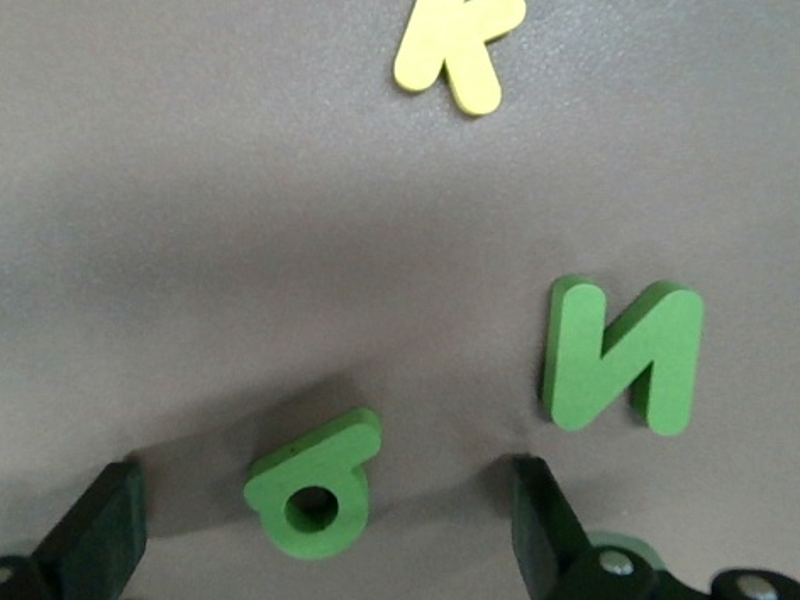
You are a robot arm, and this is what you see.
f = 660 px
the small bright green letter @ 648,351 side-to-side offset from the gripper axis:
Right 6.8 cm
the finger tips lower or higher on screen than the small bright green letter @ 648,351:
Lower
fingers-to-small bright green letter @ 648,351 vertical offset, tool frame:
Up 3.9 cm
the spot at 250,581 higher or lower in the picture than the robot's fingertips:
Lower
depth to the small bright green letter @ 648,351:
13.4 cm
